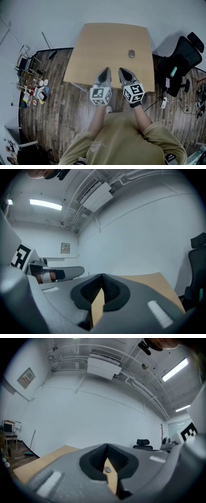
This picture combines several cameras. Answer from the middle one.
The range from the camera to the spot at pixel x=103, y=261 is 1.28 meters.
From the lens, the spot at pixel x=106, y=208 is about 1.32 meters away.
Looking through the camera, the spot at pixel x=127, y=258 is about 0.88 meters away.
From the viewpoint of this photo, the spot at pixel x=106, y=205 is 1.31 meters away.
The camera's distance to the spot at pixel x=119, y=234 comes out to 1.02 meters.
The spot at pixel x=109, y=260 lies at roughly 1.16 meters from the camera.
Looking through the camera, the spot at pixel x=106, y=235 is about 1.26 meters away.
